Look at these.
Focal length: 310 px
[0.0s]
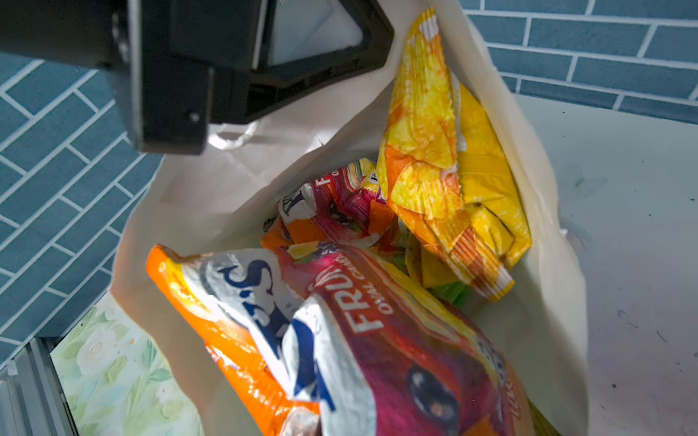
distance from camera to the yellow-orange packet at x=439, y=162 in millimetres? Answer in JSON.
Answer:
{"answer_mm": 138}
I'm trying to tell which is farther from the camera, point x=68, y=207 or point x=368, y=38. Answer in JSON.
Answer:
{"answer": "point x=68, y=207"}
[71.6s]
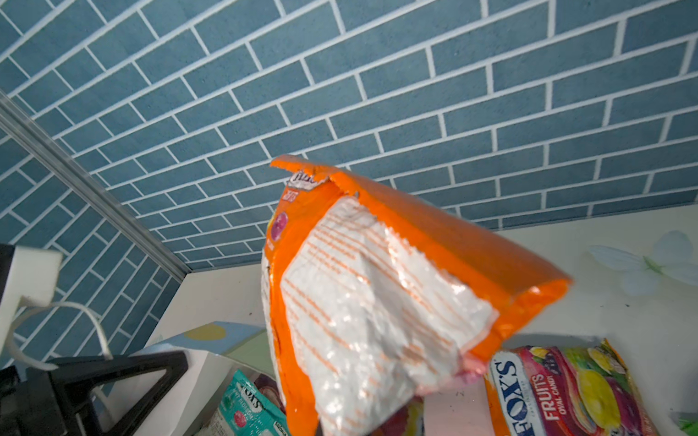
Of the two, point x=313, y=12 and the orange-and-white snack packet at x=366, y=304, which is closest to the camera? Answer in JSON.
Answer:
{"answer": "orange-and-white snack packet at x=366, y=304"}
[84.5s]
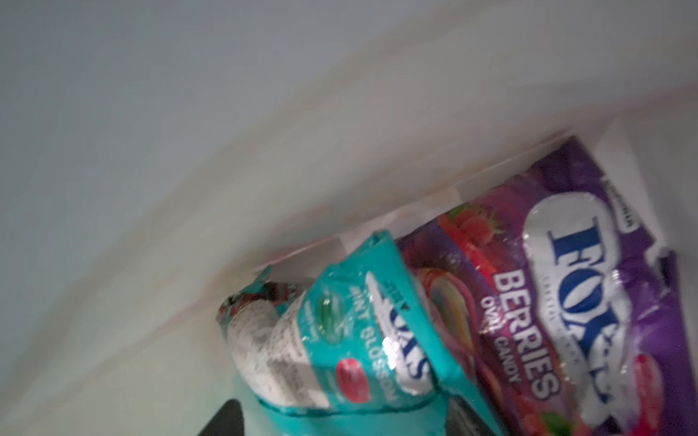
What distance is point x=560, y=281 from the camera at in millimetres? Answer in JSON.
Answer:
{"answer_mm": 121}
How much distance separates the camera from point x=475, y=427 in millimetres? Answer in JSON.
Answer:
{"answer_mm": 76}
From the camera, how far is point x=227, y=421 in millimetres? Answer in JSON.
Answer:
{"answer_mm": 79}
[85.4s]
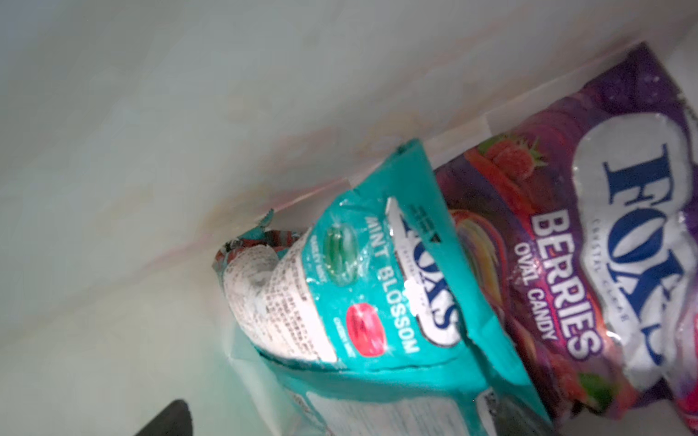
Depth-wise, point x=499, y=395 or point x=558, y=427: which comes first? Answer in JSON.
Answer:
{"answer": "point x=499, y=395"}
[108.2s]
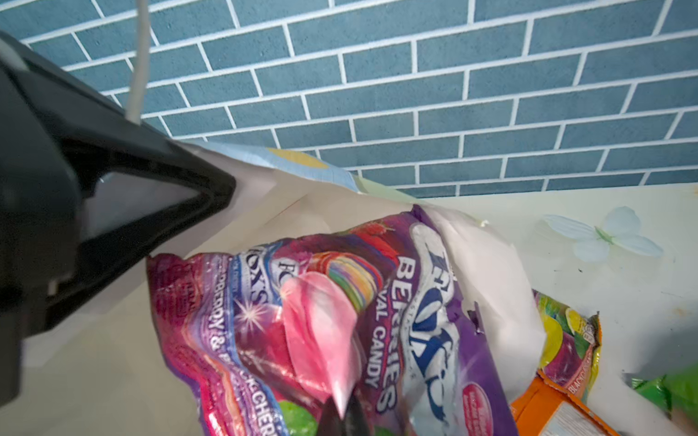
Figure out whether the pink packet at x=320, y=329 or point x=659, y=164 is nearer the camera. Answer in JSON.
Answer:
{"answer": "pink packet at x=320, y=329"}
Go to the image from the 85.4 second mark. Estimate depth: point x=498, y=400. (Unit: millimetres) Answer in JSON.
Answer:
{"answer_mm": 99}
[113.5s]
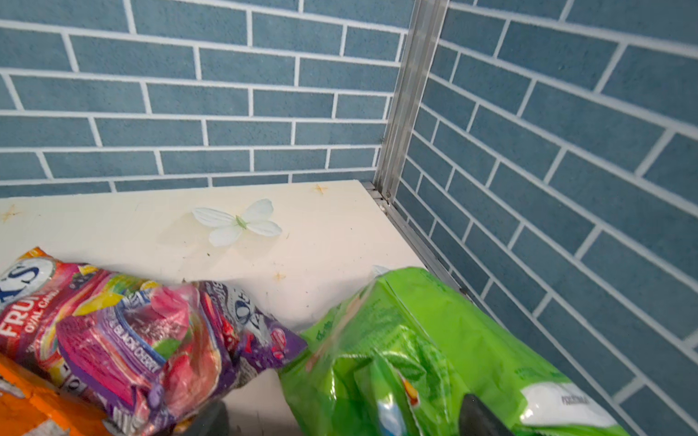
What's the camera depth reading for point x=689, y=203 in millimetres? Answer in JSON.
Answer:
{"answer_mm": 229}
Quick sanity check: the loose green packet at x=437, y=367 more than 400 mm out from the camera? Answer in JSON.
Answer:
{"answer": false}
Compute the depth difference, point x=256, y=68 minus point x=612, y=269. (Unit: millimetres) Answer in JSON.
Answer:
{"answer_mm": 138}
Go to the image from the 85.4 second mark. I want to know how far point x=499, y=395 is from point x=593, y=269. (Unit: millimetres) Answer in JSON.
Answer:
{"answer_mm": 67}
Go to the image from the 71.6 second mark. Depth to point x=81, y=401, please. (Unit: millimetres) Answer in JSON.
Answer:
{"answer_mm": 173}
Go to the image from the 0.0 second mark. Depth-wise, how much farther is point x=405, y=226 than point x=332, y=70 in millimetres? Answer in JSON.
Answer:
{"answer_mm": 31}
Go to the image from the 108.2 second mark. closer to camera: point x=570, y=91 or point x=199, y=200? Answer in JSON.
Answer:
{"answer": "point x=199, y=200"}
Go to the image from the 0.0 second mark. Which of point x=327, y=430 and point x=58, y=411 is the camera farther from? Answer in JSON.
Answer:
{"answer": "point x=58, y=411"}
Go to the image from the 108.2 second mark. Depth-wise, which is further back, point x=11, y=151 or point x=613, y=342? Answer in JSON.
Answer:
{"answer": "point x=613, y=342"}
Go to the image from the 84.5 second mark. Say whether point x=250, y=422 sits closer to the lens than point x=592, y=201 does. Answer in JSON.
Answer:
{"answer": false}
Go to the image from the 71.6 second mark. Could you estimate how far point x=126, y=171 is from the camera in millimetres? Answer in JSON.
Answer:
{"answer_mm": 623}
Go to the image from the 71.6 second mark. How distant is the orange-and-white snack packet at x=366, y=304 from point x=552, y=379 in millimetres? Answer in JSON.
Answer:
{"answer_mm": 343}
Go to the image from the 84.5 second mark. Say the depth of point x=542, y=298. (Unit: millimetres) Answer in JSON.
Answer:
{"answer_mm": 117}
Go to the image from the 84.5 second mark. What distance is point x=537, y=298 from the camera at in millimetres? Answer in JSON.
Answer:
{"answer_mm": 116}
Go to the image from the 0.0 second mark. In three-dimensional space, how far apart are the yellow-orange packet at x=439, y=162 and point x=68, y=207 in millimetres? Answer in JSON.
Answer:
{"answer_mm": 588}
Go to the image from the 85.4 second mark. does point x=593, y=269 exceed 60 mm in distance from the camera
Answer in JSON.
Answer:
{"answer": true}
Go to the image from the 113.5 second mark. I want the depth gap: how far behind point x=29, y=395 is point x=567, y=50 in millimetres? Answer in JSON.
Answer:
{"answer_mm": 140}
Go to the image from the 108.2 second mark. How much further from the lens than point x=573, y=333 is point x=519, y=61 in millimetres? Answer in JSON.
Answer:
{"answer_mm": 107}
